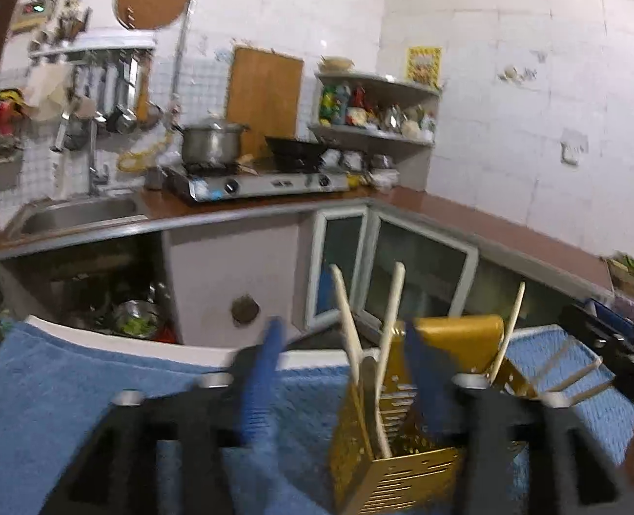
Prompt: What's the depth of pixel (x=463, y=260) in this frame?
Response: Pixel (x=463, y=260) sits about 104.2cm away.

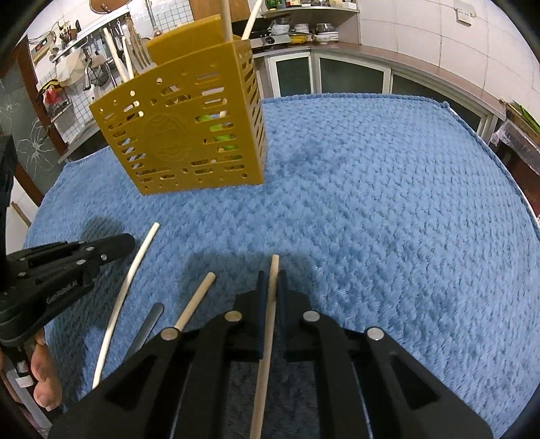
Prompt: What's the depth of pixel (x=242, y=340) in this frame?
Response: Pixel (x=242, y=340) sits about 6.9cm away.

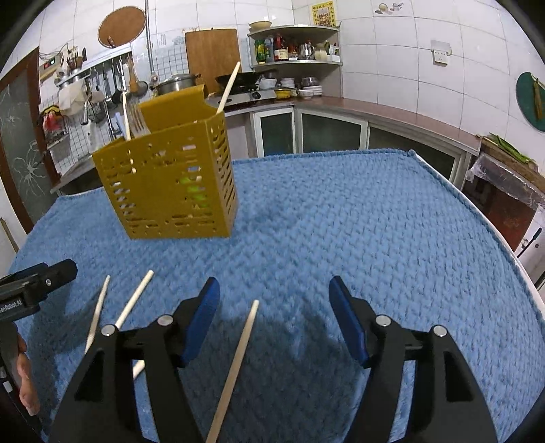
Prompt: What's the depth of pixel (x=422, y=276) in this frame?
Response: Pixel (x=422, y=276) sits about 16.4cm away.

